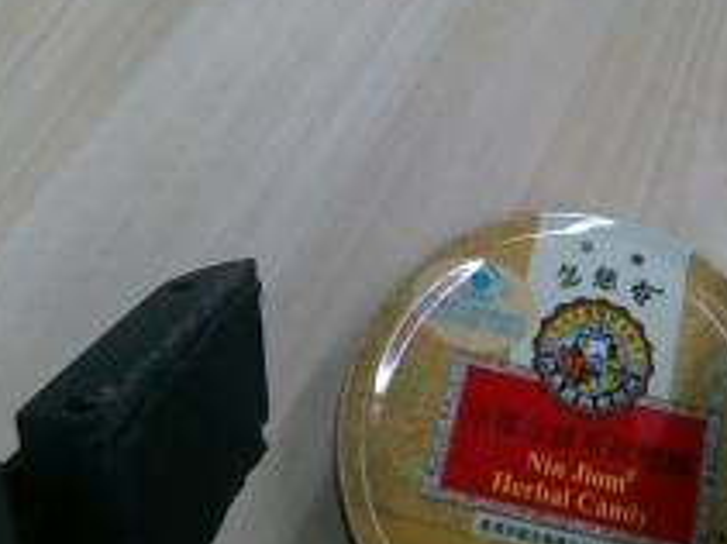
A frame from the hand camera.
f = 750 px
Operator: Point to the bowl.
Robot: I can't answer that: there isn't a bowl in the photo.
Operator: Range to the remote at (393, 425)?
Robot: I can't see the remote here.
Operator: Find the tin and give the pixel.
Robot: (577, 445)
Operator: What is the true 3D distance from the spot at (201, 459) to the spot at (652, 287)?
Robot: 2.8in.
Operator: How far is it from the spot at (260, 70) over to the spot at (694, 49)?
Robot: 3.7in.
